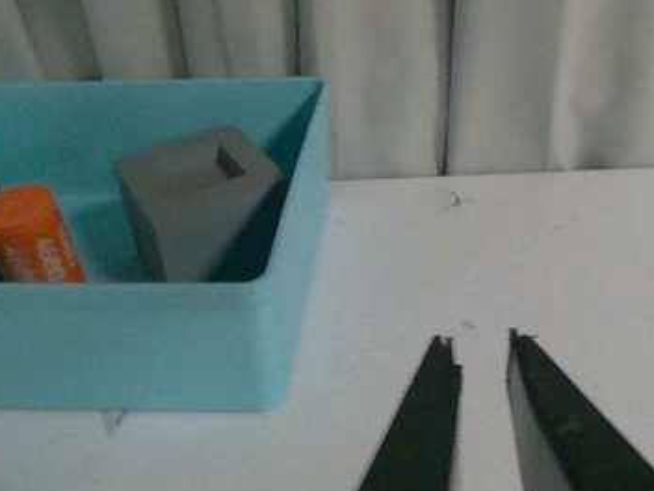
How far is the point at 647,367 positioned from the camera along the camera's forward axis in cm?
43.8

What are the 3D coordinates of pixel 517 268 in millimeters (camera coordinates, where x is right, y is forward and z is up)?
(136, 520, -16)

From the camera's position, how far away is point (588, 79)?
21.86 inches

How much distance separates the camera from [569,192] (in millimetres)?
587

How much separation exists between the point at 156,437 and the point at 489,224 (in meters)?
0.284

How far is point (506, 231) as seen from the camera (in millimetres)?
554

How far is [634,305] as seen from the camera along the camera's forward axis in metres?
0.480

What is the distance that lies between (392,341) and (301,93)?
197mm

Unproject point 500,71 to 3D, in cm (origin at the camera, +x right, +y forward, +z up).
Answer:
(13.2, 54.5, 13.2)

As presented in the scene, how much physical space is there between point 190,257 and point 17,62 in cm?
23.0

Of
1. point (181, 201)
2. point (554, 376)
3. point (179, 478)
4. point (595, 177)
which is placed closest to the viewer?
point (554, 376)

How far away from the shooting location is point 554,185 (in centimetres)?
59.8

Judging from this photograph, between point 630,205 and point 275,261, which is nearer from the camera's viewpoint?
point 275,261

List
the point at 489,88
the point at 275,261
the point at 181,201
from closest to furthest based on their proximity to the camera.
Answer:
the point at 275,261
the point at 181,201
the point at 489,88

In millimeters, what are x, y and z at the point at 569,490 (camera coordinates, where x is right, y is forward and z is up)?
(24, 73, -24)

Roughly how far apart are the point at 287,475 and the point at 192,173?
0.677 ft

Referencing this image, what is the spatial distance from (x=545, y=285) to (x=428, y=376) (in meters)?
0.438

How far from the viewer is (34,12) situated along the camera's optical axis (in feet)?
1.826

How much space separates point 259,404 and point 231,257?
4.01 inches

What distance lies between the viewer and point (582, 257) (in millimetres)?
523

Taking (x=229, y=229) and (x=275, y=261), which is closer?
(x=275, y=261)

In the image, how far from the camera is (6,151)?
0.608 m

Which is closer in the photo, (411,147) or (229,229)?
(229,229)
